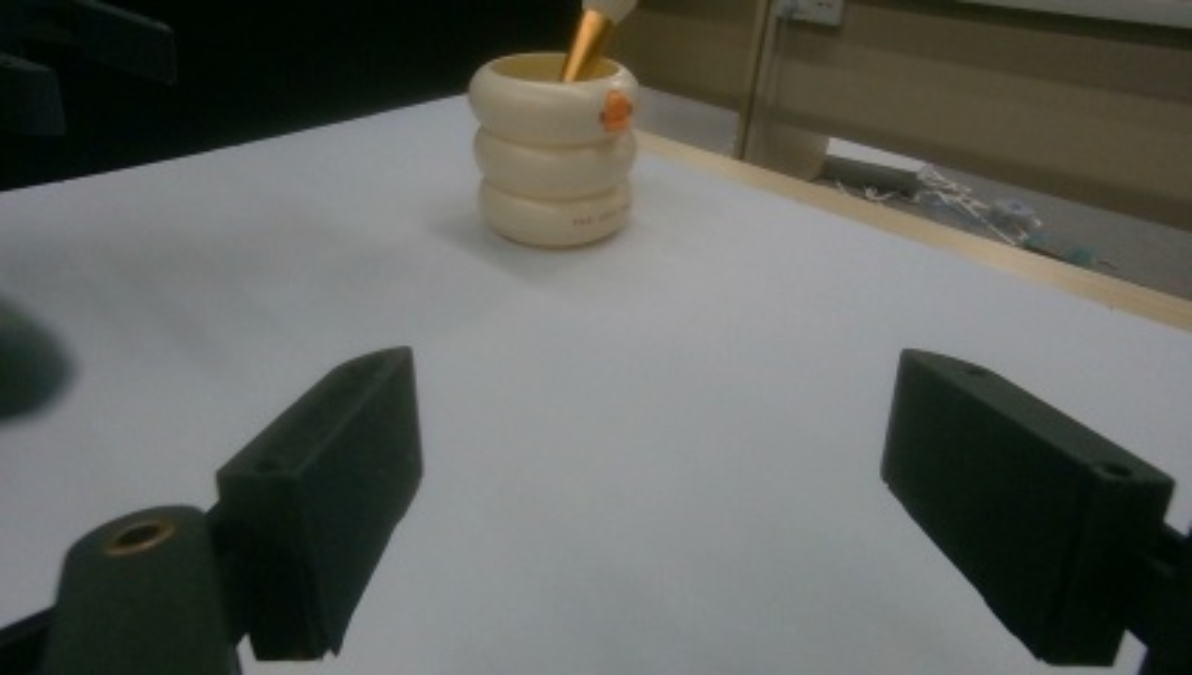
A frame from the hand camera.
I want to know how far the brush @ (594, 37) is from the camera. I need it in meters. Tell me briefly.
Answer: The brush @ (594, 37) is at a depth of 0.367 meters.
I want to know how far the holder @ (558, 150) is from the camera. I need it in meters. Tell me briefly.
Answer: The holder @ (558, 150) is at a depth of 0.351 meters.
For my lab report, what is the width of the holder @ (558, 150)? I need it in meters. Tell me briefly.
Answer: From the image, the width of the holder @ (558, 150) is estimated at 0.098 meters.
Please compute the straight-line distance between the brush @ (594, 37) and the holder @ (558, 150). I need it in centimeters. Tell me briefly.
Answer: The real-world distance between the brush @ (594, 37) and the holder @ (558, 150) is approximately 7.8 centimeters.
